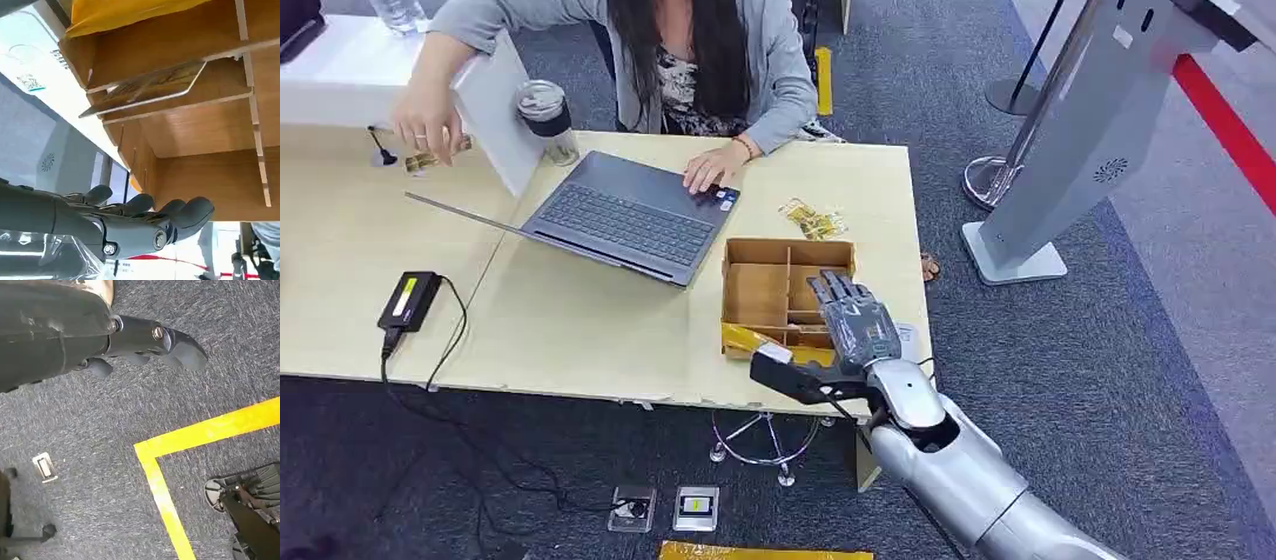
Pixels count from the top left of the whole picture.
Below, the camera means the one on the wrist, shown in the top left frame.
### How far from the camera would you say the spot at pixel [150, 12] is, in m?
0.141

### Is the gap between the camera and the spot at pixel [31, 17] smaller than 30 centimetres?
yes

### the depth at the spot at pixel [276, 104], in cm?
19.7

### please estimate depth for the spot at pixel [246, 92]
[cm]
14.7

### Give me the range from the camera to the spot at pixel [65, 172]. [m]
1.143

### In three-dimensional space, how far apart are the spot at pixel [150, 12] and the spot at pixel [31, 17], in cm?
9.8

